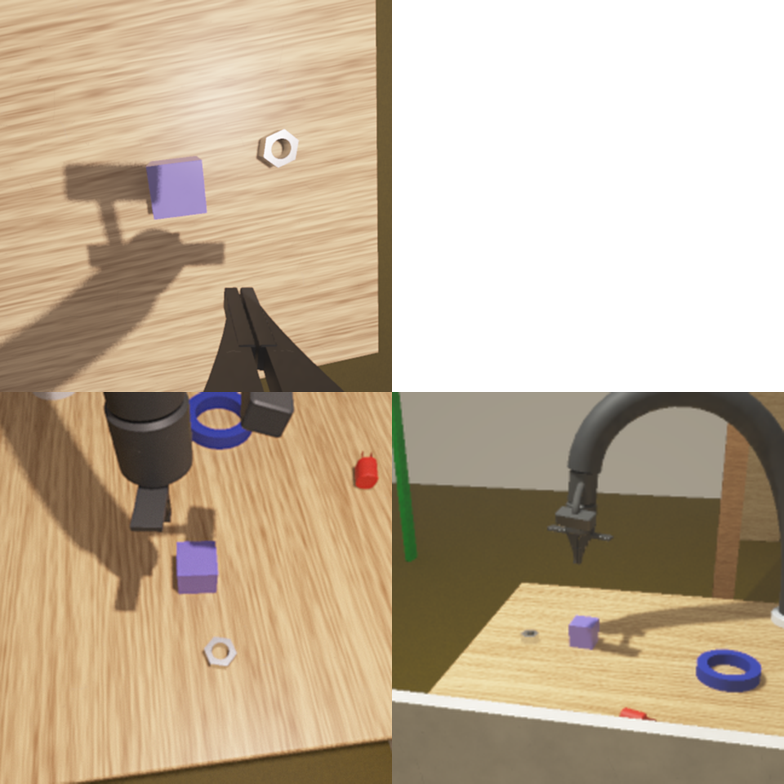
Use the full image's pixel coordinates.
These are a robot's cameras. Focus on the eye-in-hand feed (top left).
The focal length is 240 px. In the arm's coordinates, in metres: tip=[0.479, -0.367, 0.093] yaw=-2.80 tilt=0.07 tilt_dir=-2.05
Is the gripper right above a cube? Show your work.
Cube: at (176, 187)
Where the gripper would land: (200, 205)
Gap right in the image: about -0.025 m
Gap up in the image: about 0.030 m
Image right, in the arm's axes = (cos(yaw), sin(yaw)) = (cos(-2.80), sin(-2.80)) = (-0.942, -0.335)
Image up, in the arm's axes = (-sin(yaw), cos(yaw)) = (0.335, -0.942)
Move = gap right * image right + gap up * image up = -0.025 * (-0.942, -0.335) + 0.030 * (0.335, -0.942) = (0.034, -0.020) m
New position = tip + move = (0.479, -0.367) + (0.034, -0.020) = (0.513, -0.387) m
Length of the move = sqrt(0.034^2 + (-0.020)^2) = 0.039 m
Lined up (within 0.02 m)? 0.039 >= 0.02, so no
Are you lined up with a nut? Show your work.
Nut: at (286, 151)
Where the gripper would land: (200, 205)
Gap right in the image: about 0.087 m
Gap up in the image: about 0.058 m
Image right, in the arm's axes = (cos(yaw), sin(yaw)) = (cos(-2.80), sin(-2.80)) = (-0.942, -0.335)
Image up, in the arm's axes = (-sin(yaw), cos(yaw)) = (0.335, -0.942)
Move = gap right * image right + gap up * image up = 0.087 * (-0.942, -0.335) + 0.058 * (0.335, -0.942) = (-0.063, -0.084) m
New position = tip + move = (0.479, -0.367) + (-0.063, -0.084) = (0.416, -0.451) m
Length of the move = sqrt((-0.063)^2 + (-0.084)^2) = 0.105 m
Lined up (within 0.02 m)? 0.105 >= 0.02, so no
